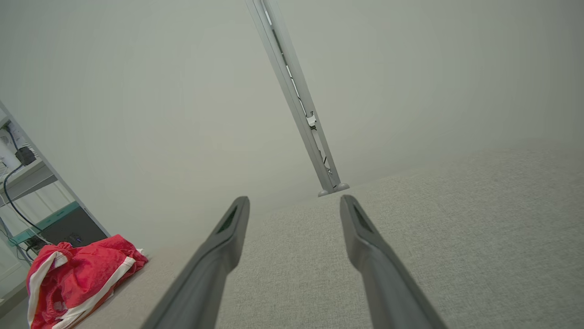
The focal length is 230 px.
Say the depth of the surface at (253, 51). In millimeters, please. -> ~636 mm.
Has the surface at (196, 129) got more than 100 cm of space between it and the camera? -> No.
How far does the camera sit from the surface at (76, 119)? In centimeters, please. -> ~77.8 cm.
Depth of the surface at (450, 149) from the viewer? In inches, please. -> ~26.6 in.
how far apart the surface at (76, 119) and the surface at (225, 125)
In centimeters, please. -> ~56.1 cm.
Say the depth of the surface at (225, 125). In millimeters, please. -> ~731 mm.
